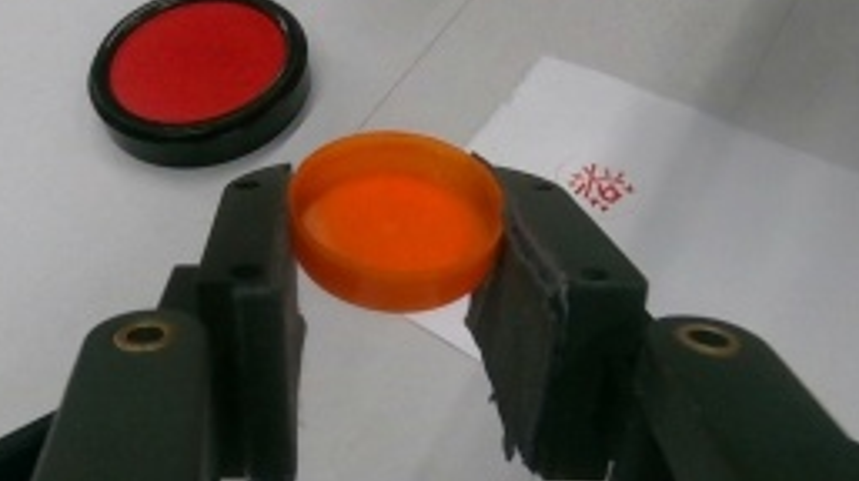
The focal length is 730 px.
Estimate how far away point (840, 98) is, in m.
0.210
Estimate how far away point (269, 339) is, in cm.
7.7
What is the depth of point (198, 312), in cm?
8.0
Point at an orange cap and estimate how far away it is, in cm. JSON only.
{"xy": [396, 215], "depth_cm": 8.5}
